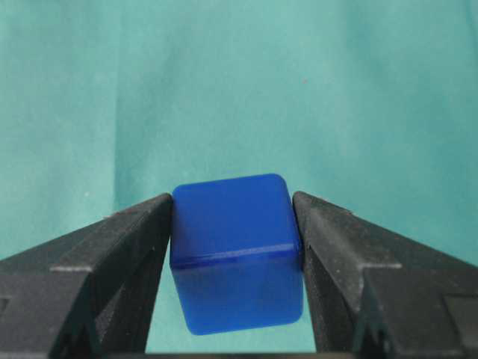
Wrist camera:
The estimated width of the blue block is 3.6 cm.
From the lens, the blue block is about 13.4 cm away.
